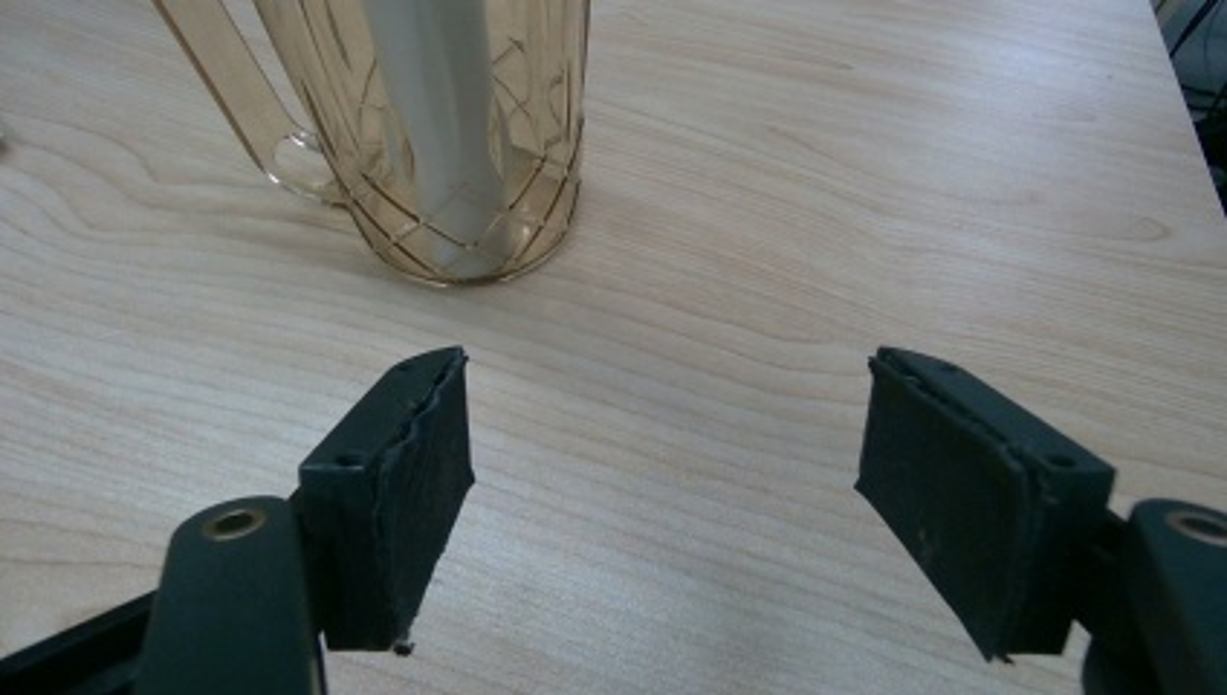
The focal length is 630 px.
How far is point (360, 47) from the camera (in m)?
0.132
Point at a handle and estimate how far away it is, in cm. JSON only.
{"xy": [198, 41], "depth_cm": 16.0}
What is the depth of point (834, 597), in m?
0.138
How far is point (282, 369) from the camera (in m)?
0.167
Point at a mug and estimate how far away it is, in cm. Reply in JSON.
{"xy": [435, 82], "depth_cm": 13.9}
